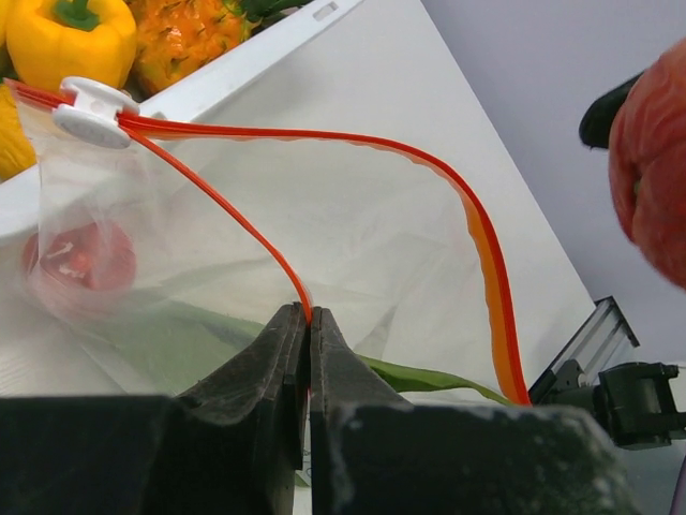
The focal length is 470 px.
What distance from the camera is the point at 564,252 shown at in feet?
2.682

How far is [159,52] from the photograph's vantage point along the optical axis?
0.337 meters

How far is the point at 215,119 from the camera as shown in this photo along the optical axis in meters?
0.448

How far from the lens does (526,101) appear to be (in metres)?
0.773

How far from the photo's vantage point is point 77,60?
280 millimetres

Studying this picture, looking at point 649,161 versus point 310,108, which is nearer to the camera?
point 649,161

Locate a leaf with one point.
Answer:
[411, 377]

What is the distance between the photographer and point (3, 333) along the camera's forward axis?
0.285 meters

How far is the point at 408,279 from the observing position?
49.8cm

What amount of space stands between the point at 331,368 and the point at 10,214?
0.542ft

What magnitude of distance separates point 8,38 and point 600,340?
810 mm

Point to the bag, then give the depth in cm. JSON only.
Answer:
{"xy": [346, 237], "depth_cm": 47.2}

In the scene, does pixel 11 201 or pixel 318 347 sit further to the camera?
pixel 11 201

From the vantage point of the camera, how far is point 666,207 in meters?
0.097

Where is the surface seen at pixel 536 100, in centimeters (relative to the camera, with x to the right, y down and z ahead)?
(31.2, -25.4, 76.4)

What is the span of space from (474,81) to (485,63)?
0.032m

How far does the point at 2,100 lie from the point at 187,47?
0.127 meters

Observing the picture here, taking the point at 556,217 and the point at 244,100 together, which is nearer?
the point at 244,100

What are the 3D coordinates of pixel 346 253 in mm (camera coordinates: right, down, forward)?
(3, -4, 468)
